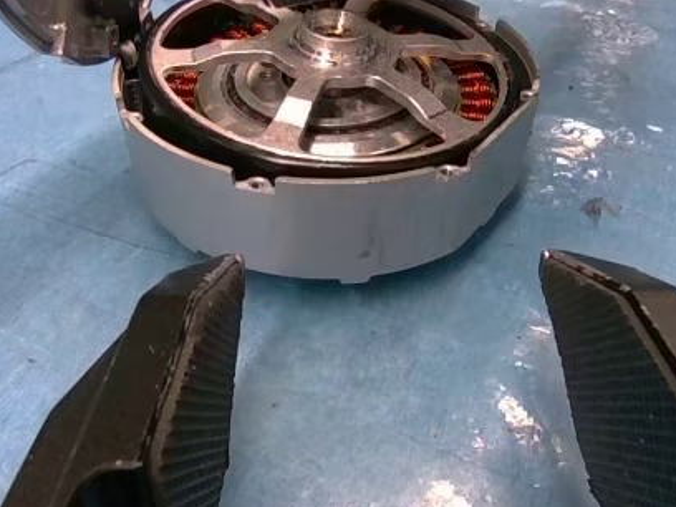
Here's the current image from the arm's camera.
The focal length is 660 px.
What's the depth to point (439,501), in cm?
10.3 centimetres
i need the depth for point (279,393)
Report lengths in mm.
117 millimetres
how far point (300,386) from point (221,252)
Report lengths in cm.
3.0 centimetres
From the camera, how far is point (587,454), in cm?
9.7 centimetres
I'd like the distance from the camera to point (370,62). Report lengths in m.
0.137 metres
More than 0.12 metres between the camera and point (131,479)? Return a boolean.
false
